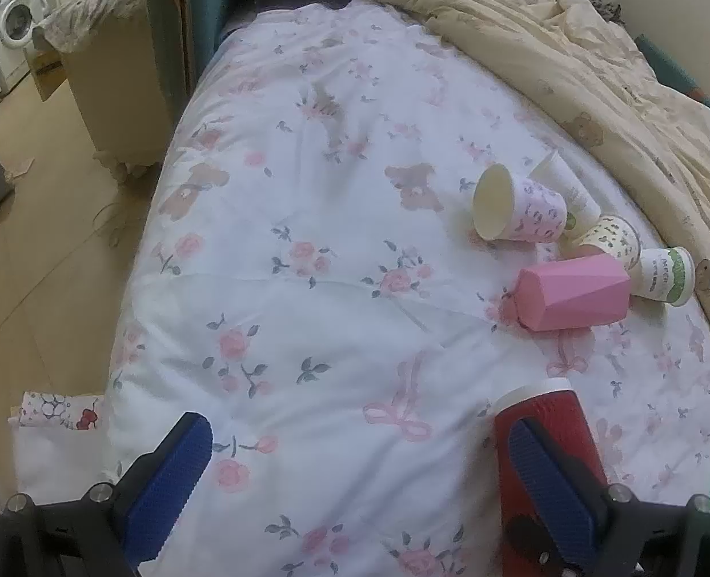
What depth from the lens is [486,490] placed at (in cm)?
19.9

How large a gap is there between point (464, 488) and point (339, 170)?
27.8cm

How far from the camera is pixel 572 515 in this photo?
0.059 meters

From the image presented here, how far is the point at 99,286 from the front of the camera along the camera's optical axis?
0.703 metres

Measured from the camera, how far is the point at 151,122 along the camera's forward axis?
635 mm

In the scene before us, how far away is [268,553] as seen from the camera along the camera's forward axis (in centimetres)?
14.6

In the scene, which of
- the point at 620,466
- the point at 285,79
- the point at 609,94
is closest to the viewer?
the point at 620,466

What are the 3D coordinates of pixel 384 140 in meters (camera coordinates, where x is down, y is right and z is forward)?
(-0.154, 0.030, 0.342)

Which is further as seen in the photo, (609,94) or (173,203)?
(609,94)

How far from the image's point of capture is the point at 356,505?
179 millimetres

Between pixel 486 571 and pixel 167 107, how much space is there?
0.634 m

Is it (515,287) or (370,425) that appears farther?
(515,287)

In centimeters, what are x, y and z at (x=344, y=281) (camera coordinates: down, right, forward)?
(-0.5, -0.8, 25.7)

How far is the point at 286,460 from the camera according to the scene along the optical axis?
0.187 m

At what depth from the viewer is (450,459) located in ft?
0.683

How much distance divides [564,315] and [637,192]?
335 mm

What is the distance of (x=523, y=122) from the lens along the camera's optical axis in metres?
0.439

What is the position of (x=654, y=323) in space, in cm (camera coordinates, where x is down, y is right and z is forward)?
(3.2, 35.4, 30.3)

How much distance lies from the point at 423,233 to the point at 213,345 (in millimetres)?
189

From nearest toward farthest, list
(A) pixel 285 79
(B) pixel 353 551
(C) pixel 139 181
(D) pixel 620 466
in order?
1. (B) pixel 353 551
2. (D) pixel 620 466
3. (A) pixel 285 79
4. (C) pixel 139 181

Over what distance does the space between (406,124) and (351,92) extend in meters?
0.080

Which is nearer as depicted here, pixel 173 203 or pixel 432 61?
pixel 173 203
